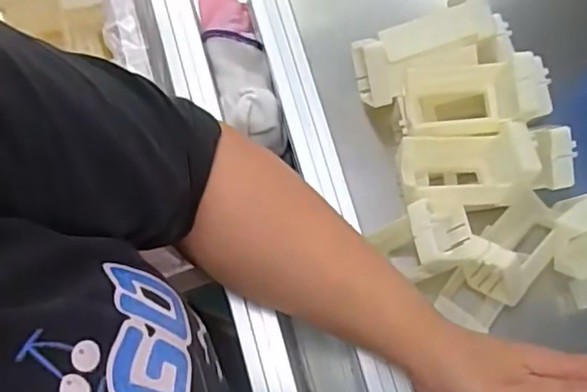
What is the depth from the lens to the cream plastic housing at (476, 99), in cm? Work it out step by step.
Edges: (402, 106), (548, 85)
Physical span across the line of sight: about 12.9 cm
Span in the image = sqrt((548 - 402)^2 + (106 - 85)^2) = 148 px
Focal length: about 590 px
Distance from the camera = focal length * physical span / span in the image = 590 * 12.9 / 148 = 51.4 cm
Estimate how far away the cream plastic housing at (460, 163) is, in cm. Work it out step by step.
Edges: (399, 179), (539, 158)
Physical span across the line of sight: about 11.6 cm
Span in the image = sqrt((539 - 399)^2 + (179 - 158)^2) = 142 px
Distance from the camera = focal length * physical span / span in the image = 590 * 11.6 / 142 = 48.2 cm
